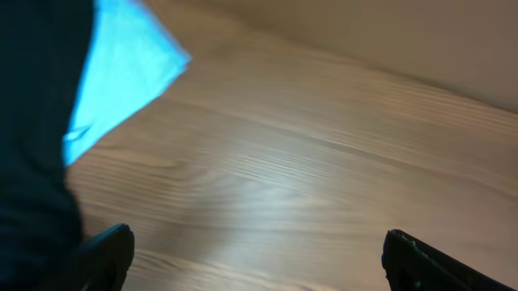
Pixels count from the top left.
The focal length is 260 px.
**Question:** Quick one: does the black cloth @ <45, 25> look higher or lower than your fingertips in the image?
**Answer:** Higher

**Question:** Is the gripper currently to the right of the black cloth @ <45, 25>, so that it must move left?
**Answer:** Yep

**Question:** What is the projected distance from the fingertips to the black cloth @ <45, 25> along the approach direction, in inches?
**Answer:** 12 in

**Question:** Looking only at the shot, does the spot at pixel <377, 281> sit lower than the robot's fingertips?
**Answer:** Yep

